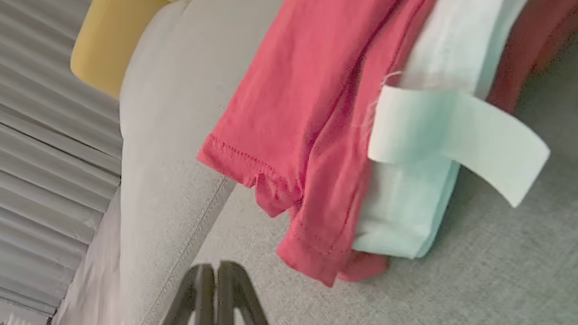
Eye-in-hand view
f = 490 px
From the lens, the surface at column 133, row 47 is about 2.669 meters away.
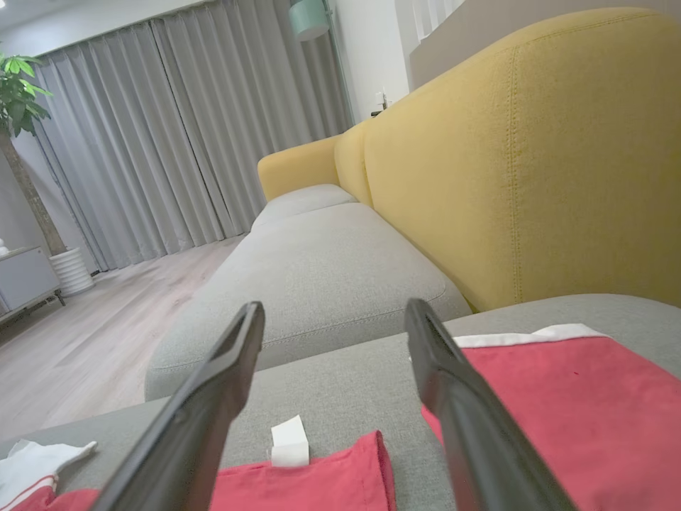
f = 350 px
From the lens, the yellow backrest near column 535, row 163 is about 0.465 meters away.
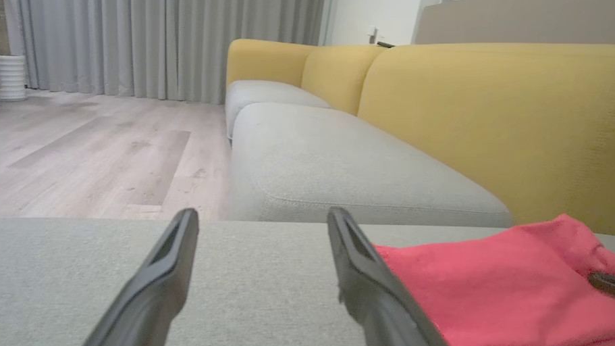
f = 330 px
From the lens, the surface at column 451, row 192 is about 0.707 meters away.
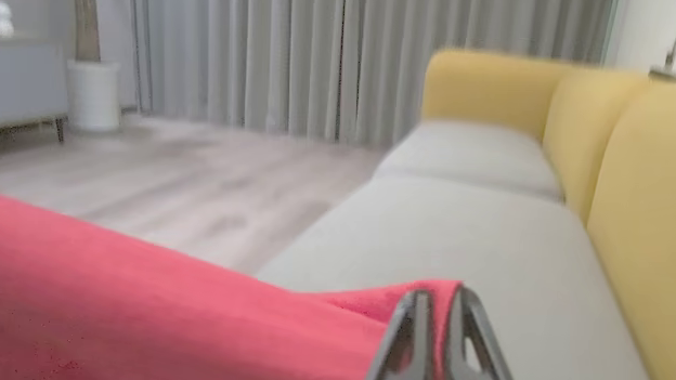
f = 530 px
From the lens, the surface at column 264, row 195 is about 2.303 meters away.
